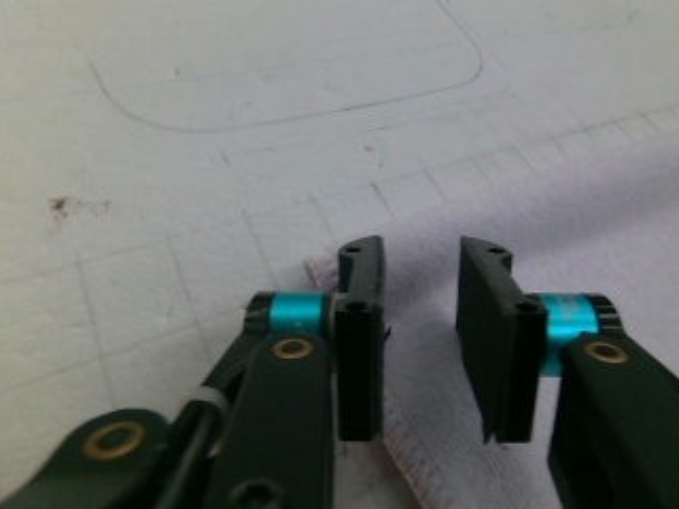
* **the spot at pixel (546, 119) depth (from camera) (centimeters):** 17.3
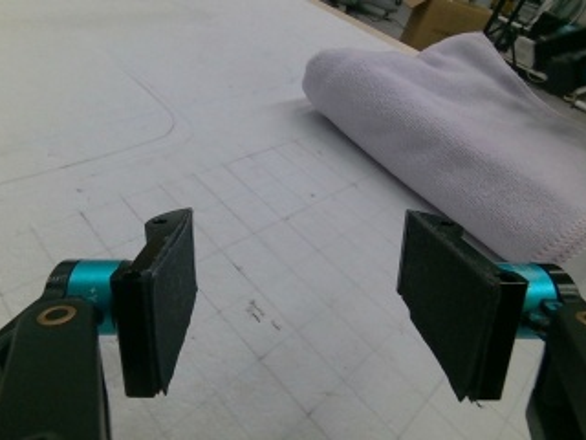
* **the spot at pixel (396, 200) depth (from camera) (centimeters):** 23.6
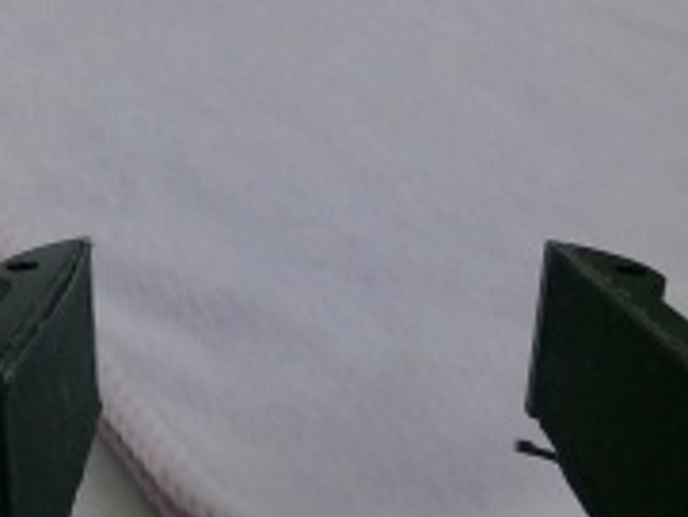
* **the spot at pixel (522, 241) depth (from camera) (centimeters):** 20.4
